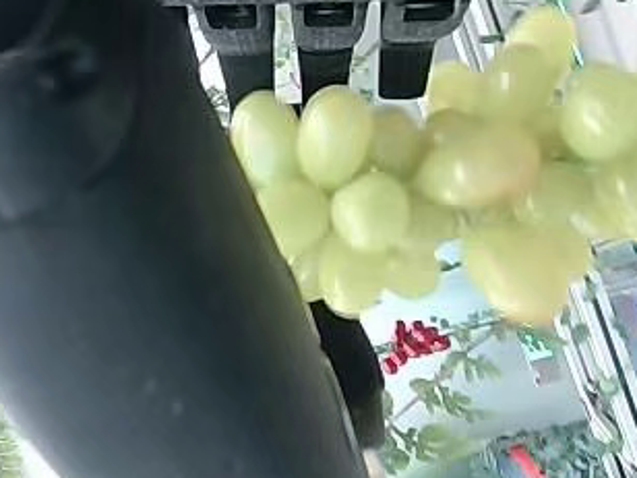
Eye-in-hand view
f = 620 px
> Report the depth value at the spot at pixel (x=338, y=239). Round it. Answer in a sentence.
The spot at pixel (x=338, y=239) has a depth from the camera of 0.14 metres.
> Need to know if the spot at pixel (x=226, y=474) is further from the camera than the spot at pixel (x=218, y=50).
nope
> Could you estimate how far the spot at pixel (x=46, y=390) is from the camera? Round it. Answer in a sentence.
The spot at pixel (x=46, y=390) lies at roughly 0.06 metres from the camera.
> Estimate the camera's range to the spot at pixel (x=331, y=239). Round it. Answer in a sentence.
The spot at pixel (x=331, y=239) is at a depth of 0.14 metres.
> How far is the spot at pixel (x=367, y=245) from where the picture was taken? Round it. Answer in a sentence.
From the lens, the spot at pixel (x=367, y=245) is about 0.13 metres away.
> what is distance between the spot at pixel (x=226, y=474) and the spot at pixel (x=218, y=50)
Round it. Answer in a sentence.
The distance separating the spot at pixel (x=226, y=474) and the spot at pixel (x=218, y=50) is roughly 0.09 metres.
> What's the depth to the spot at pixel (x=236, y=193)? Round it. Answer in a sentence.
Looking through the camera, the spot at pixel (x=236, y=193) is about 0.06 metres away.
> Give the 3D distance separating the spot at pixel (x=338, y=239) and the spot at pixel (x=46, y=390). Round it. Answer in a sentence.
The direct distance between the spot at pixel (x=338, y=239) and the spot at pixel (x=46, y=390) works out to 0.08 metres.
